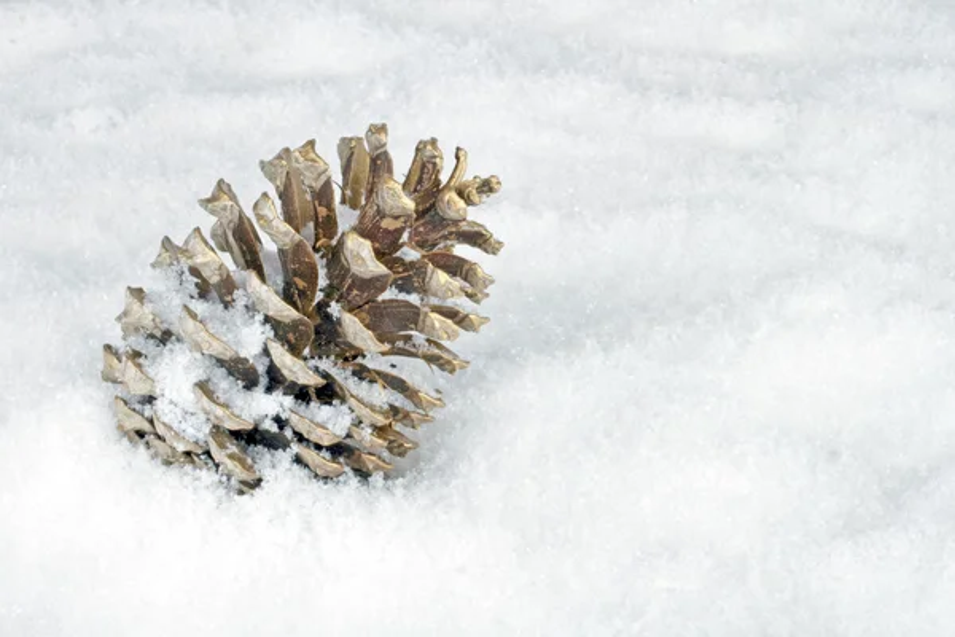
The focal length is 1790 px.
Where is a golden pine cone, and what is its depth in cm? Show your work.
Location: (306, 316)
Opposite edges: (137, 443), (497, 179)
Size in pixels = sqrt((497 - 137)^2 + (443 - 179)^2) = 446 px
True size: about 7.5 cm
Distance from the camera = focal length * true size / size in pixels = 1790 * 7.5 / 446 = 30.1 cm
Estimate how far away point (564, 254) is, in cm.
38.2
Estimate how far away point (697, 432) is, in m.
0.329
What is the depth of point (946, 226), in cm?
39.3
